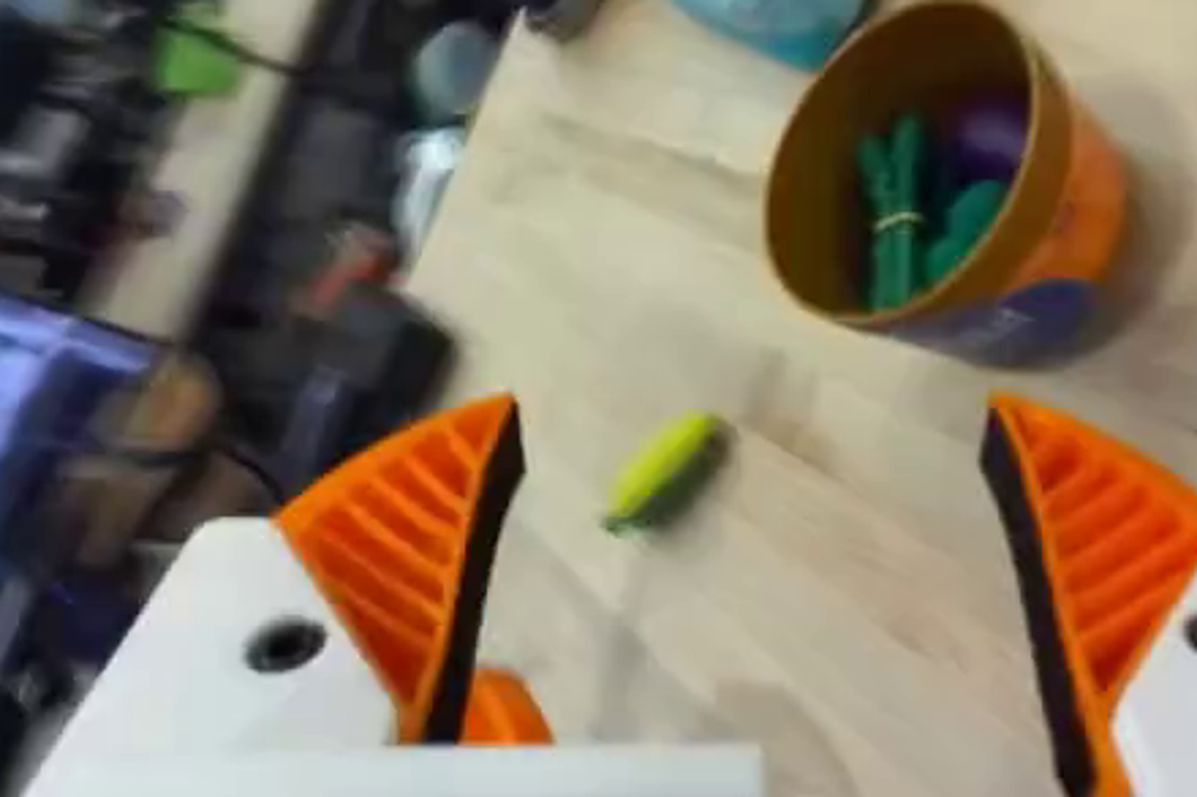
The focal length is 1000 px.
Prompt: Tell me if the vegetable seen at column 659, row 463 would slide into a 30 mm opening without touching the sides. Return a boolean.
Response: False

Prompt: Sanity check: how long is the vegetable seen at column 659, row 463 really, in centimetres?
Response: Roughly 9 cm

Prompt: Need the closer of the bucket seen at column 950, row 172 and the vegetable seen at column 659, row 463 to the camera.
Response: The bucket

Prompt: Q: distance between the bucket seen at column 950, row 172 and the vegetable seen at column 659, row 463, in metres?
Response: Roughly 0.23 m

